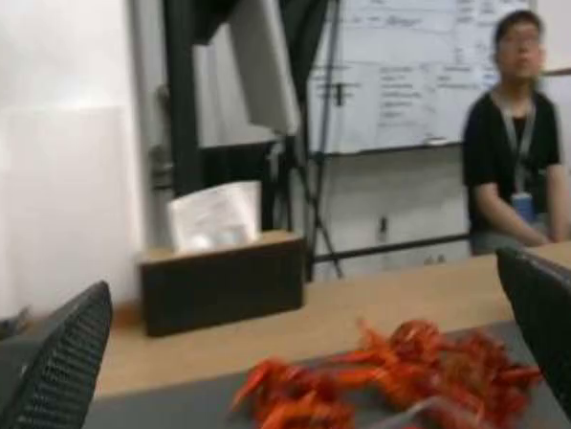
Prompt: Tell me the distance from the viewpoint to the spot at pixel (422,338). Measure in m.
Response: I'd estimate 0.469 m.

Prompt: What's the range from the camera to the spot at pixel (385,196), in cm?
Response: It's about 297.3 cm away.

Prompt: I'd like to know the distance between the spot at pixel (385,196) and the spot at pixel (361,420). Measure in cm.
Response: I'd say 264.8 cm.

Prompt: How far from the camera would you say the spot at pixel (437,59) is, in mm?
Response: 2756 mm, roughly.

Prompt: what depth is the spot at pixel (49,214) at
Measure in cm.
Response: The depth is 60.6 cm.

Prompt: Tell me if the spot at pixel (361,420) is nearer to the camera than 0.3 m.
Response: No.

